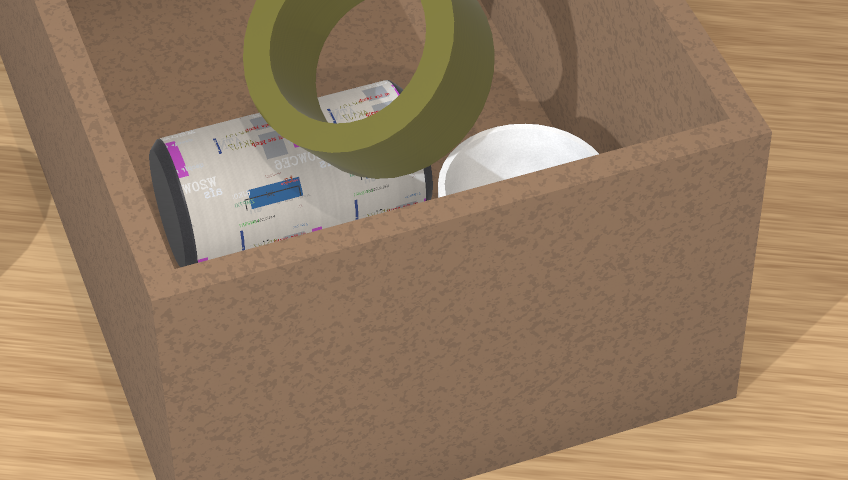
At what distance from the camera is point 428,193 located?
115.9 cm

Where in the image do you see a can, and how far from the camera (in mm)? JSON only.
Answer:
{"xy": [267, 182], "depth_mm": 1130}

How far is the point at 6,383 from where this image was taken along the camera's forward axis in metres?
1.128

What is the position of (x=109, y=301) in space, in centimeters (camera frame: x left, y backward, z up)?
(13.8, -108.1, -2.7)

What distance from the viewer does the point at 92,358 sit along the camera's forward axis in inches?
44.80

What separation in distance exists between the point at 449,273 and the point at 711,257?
0.123 meters

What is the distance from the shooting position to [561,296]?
1021mm

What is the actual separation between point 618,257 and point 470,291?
0.066m

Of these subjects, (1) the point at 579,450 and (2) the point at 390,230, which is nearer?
(2) the point at 390,230

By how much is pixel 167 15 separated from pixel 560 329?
1.169 feet

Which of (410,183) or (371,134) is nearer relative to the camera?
(371,134)

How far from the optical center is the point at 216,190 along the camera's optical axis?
3.690 ft

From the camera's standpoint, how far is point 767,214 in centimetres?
119.7

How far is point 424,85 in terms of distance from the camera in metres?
1.066

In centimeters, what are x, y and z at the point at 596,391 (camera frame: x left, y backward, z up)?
(-7.5, -107.7, -6.6)

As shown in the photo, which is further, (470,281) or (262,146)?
(262,146)

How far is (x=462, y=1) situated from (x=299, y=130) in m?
0.092

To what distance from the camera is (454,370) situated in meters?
1.031
